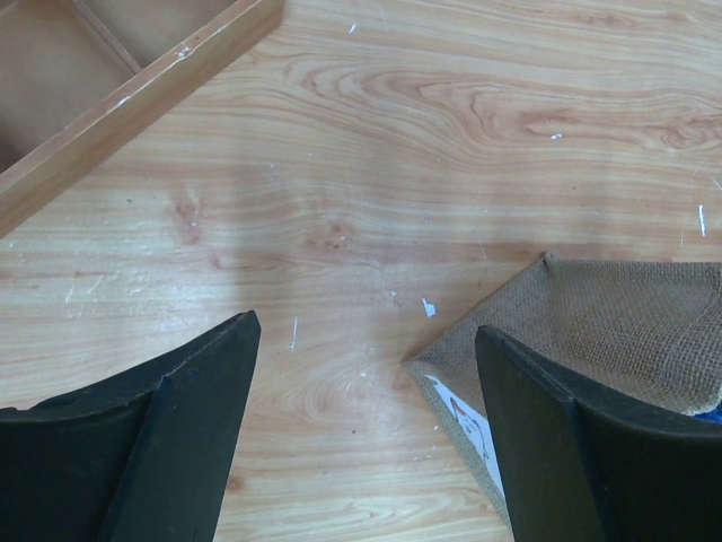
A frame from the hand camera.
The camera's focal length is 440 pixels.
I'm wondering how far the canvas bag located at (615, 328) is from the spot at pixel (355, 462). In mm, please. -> 185
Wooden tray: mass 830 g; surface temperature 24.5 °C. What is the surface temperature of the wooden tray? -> 24.5 °C
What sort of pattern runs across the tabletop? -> It has a light wood-grain pattern with wavy streaks and a few darker, knot-like swirls.
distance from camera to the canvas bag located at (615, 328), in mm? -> 232
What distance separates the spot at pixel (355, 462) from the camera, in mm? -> 301
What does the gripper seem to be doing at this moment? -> It seems to be reaching toward the brown woven fabric item, perhaps to grab or open it.
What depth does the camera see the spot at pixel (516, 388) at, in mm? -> 108
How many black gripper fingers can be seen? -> Two
